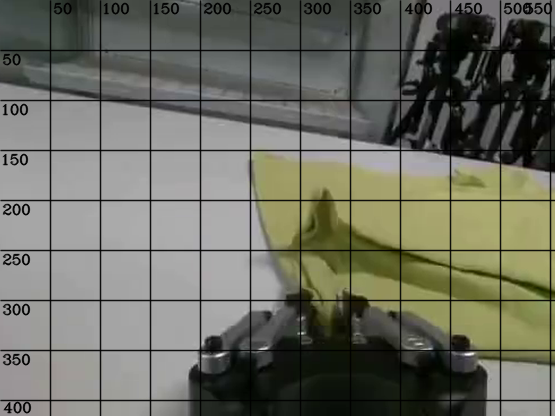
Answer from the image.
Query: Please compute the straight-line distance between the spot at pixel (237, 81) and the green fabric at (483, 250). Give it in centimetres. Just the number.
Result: 104.9
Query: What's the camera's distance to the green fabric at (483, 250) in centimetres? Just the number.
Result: 31.4
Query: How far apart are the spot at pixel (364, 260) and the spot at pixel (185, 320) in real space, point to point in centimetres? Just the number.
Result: 13.3
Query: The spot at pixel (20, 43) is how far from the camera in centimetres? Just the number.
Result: 96.5
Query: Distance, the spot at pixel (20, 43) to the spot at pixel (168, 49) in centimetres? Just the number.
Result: 43.3
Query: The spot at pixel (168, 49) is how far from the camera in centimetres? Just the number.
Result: 127.9
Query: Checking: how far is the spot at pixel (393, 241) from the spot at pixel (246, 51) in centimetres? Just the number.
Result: 114.9
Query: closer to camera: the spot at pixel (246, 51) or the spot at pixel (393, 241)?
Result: spot at pixel (393, 241)
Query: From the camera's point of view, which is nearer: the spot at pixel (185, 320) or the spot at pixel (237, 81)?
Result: spot at pixel (185, 320)
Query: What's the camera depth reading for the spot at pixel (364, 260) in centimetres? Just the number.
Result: 27.1
